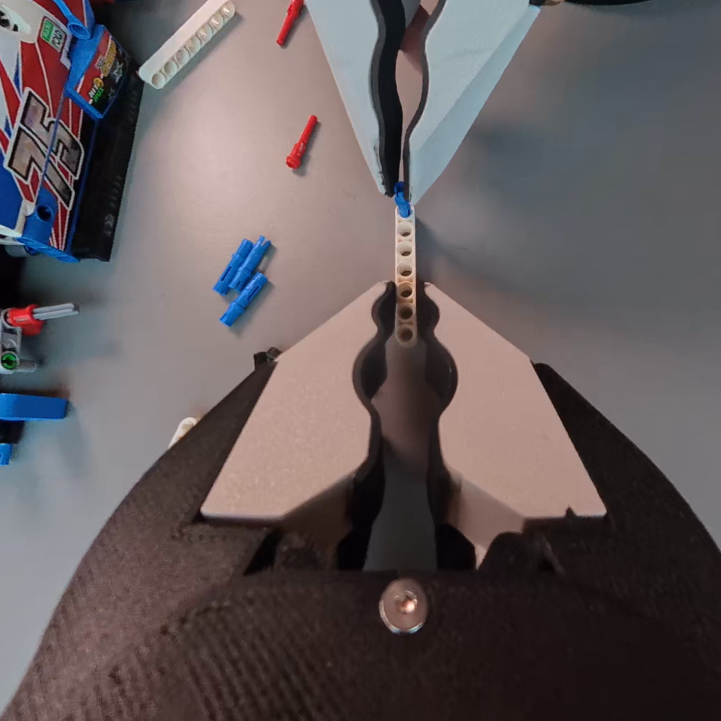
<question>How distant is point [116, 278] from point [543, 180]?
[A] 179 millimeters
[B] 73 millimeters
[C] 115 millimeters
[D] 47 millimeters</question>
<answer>A</answer>
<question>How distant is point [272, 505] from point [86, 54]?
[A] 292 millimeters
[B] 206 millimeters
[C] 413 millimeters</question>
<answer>B</answer>
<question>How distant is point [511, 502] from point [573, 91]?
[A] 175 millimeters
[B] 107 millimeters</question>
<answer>A</answer>
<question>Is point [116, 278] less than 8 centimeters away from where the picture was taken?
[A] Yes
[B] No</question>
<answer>B</answer>
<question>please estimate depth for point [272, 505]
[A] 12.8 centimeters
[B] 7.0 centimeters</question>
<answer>B</answer>
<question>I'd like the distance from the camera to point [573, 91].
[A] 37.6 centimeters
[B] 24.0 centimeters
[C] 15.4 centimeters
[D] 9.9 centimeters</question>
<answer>C</answer>
